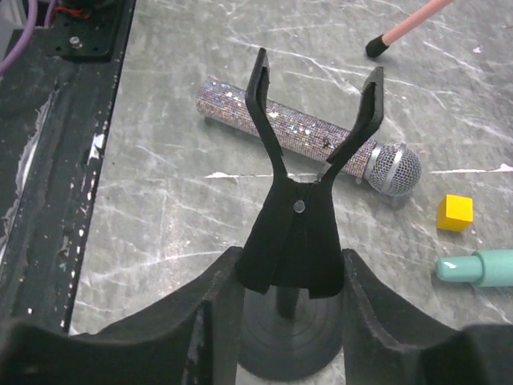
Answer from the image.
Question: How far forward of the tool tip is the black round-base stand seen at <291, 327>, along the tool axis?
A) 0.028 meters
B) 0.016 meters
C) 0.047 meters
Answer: C) 0.047 meters

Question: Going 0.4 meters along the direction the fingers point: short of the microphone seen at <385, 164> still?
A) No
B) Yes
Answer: A) No

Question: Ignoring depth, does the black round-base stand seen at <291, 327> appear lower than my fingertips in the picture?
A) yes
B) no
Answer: A) yes

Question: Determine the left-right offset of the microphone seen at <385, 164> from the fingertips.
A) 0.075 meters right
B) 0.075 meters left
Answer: A) 0.075 meters right

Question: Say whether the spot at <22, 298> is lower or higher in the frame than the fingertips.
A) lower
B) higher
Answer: A) lower

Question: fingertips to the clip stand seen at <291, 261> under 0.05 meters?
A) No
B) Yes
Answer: B) Yes

